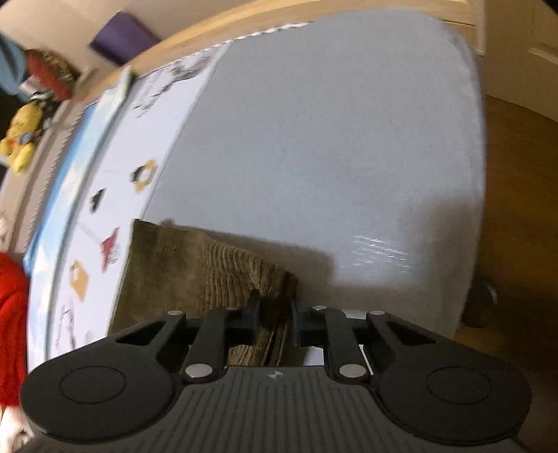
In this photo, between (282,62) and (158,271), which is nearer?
(158,271)

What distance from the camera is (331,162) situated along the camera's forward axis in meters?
0.197

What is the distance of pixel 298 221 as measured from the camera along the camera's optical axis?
0.648 feet

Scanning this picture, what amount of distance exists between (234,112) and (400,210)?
8.66 inches

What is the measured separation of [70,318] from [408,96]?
2.275ft

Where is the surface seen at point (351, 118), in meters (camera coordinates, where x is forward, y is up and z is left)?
(0.202, 0.102, -0.060)

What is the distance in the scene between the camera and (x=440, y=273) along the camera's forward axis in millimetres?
139

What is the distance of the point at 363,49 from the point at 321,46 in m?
0.056

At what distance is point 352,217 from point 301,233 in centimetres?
4.0

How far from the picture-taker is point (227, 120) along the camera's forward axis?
0.281 meters

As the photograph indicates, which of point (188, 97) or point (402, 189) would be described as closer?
point (402, 189)

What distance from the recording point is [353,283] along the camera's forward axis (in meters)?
0.167

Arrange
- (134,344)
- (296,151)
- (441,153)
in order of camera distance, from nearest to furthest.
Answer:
(134,344)
(441,153)
(296,151)

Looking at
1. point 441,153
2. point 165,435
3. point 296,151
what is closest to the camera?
point 165,435

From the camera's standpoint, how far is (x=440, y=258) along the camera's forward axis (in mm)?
141

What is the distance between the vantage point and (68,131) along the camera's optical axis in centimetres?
88.8

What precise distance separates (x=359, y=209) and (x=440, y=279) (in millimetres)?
74

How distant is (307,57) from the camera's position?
24.9 cm

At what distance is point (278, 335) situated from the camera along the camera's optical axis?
13.7 centimetres

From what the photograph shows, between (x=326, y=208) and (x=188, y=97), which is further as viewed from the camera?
(x=188, y=97)

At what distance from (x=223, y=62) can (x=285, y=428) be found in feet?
1.425

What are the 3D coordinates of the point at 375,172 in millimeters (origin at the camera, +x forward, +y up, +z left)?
(178, 47, -69)

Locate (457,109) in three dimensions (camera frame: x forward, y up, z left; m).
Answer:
(0.153, 0.102, -0.140)
